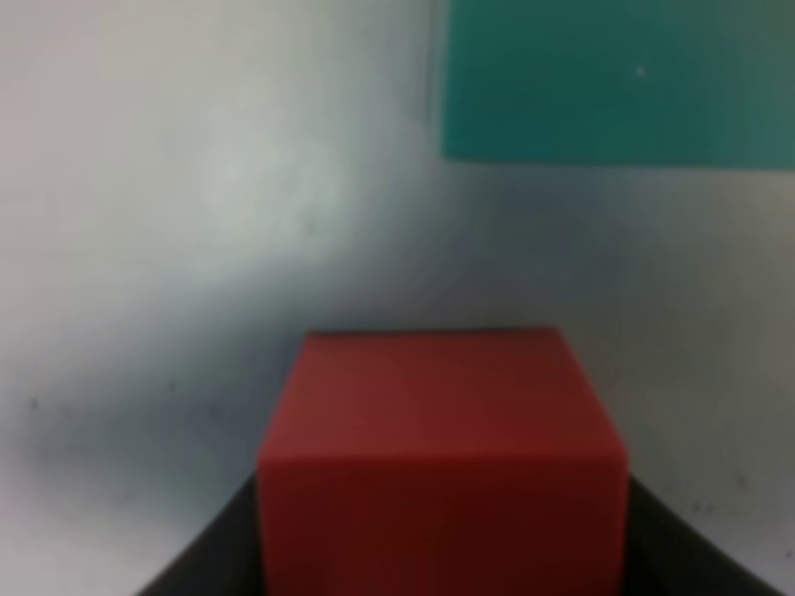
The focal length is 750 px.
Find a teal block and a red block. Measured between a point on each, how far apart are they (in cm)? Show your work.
Teal block: pixel (617, 81), depth ≈ 11.0 cm
Red block: pixel (437, 460), depth ≈ 9.5 cm
Gap in the image plane ≈ 5.8 cm
Depth gap = 11.0 − 9.5 = 1.5 cm
Distance = √(gap in the image plane² + depth gap²) = √(5.8² + 1.5²) = 6.0 cm
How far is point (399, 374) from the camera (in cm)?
11.7
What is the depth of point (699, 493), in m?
0.101
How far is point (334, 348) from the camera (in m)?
0.127
